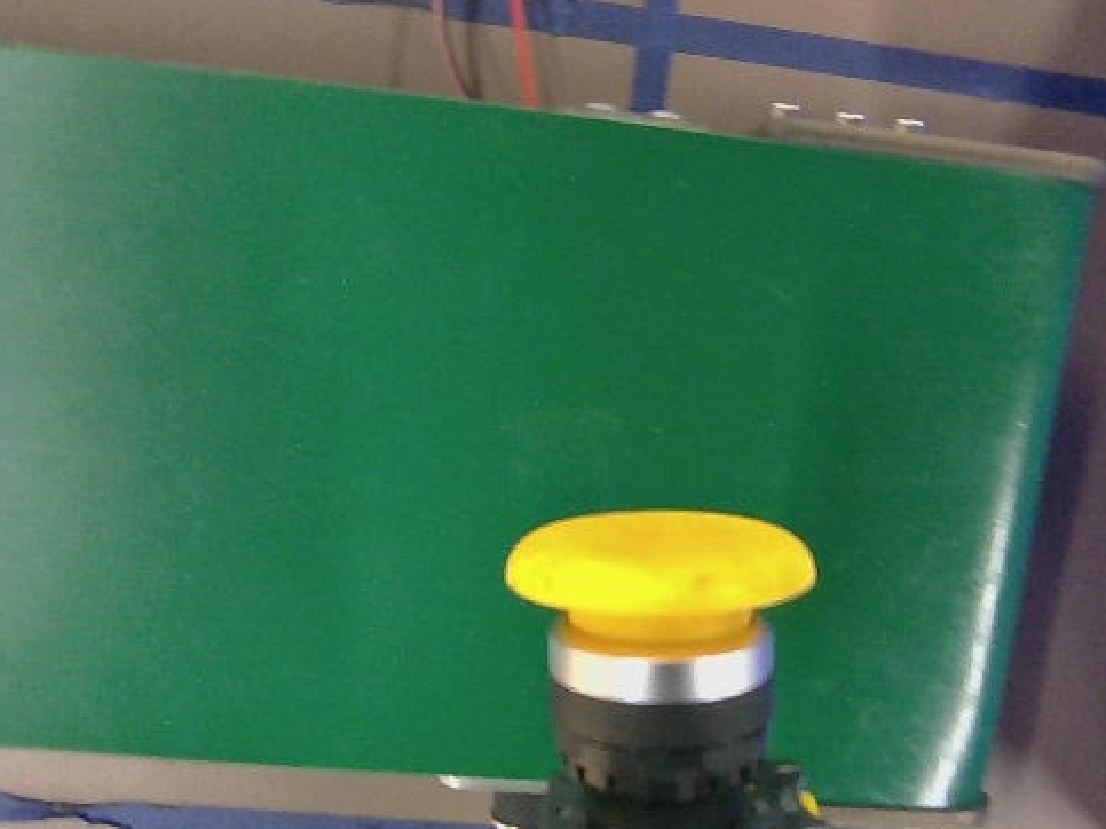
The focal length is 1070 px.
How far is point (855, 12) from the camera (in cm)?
29.4
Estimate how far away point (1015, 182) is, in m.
0.24
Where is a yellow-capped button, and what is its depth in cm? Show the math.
Location: (644, 580)
Opposite edges: (507, 580), (816, 580)
Span in the image = 816 - 507 = 309 px
True span ≈ 4.2 cm
Distance from the camera = focal length · true span / span in the image = 1070 · 4.2 / 309 = 14.5 cm
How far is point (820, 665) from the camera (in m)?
0.25
